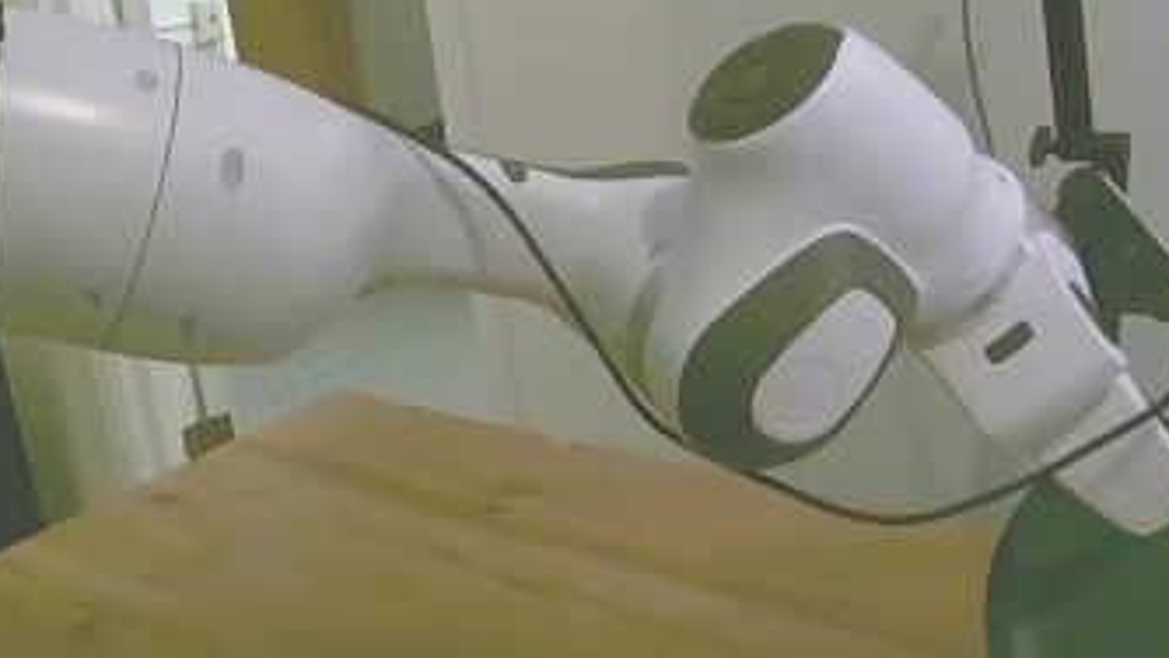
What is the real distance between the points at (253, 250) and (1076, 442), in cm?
34.5
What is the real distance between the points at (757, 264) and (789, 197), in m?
0.028
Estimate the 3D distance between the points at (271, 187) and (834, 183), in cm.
22.1
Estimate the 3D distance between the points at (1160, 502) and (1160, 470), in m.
0.017
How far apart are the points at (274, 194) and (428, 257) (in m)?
0.157
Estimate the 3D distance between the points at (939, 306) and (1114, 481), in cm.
10.0
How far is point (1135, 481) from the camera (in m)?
0.565
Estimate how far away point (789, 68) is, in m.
0.530
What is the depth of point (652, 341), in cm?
55.8
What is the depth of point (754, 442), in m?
0.537
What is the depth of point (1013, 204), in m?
0.574
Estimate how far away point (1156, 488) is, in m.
0.568
